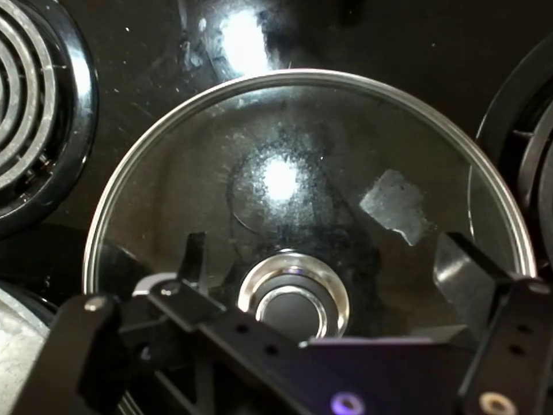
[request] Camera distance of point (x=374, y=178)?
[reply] 0.252 metres
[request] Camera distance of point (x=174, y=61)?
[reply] 0.262 metres
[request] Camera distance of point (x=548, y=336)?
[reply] 0.094 metres
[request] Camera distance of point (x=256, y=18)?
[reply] 0.259 metres
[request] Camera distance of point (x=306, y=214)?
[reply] 0.256 metres
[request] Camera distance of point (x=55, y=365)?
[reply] 0.083 metres
